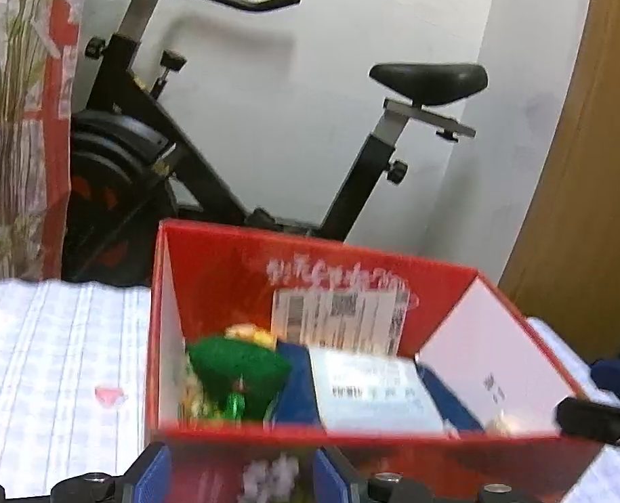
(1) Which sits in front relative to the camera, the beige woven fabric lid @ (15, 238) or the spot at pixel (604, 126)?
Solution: Beige woven fabric lid not found
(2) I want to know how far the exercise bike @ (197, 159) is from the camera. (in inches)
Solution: 42.5 inches
